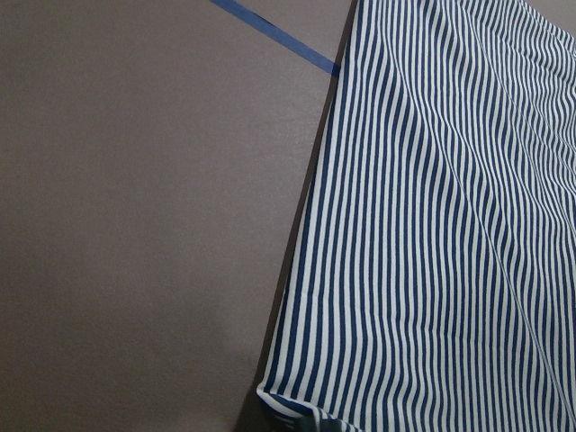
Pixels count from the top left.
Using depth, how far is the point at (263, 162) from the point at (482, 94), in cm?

It's about 21.0 cm.

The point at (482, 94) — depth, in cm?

Looks like 32.8 cm.

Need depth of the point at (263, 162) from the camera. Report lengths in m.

Somewhere near 0.218 m.

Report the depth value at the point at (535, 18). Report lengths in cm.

Looks like 40.5 cm.

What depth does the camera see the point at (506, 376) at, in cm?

25.4 cm.

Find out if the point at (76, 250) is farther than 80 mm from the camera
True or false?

True.

